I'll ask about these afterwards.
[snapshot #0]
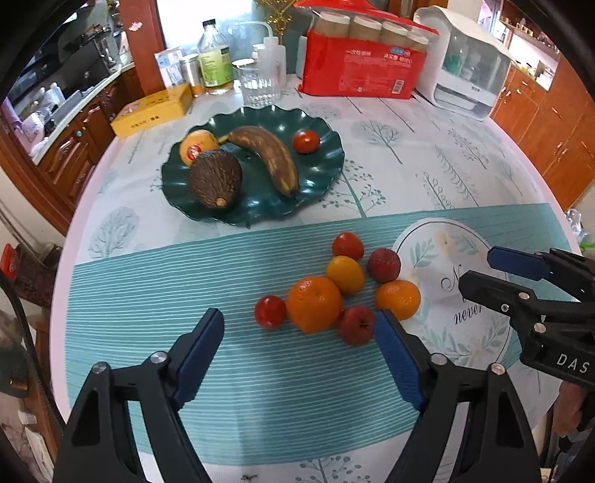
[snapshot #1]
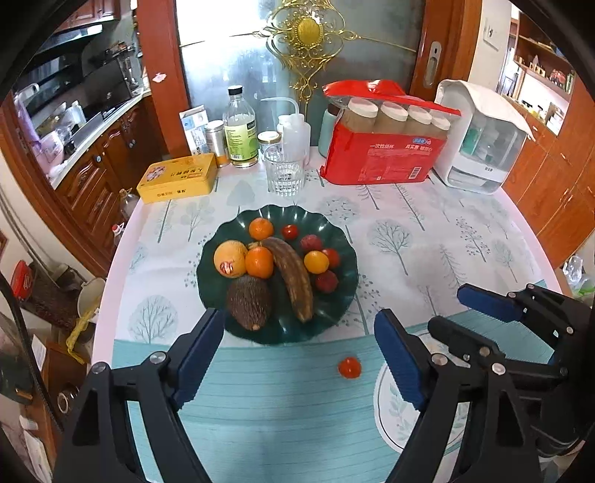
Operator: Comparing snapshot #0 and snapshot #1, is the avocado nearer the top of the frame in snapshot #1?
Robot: no
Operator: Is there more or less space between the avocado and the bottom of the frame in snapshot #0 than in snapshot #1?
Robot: more
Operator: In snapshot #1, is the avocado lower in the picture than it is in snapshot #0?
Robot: yes
